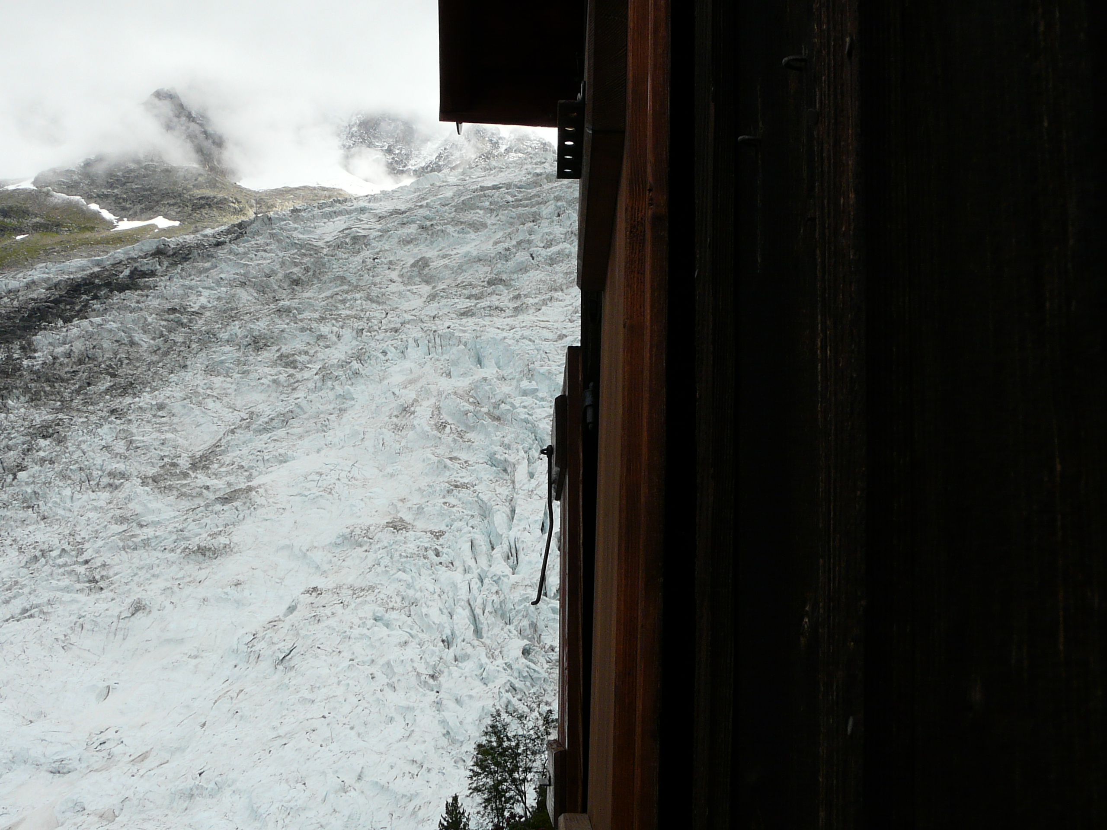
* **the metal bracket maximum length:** 0.5 ft
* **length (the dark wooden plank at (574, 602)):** 3.4 ft
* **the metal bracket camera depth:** 7.4 ft
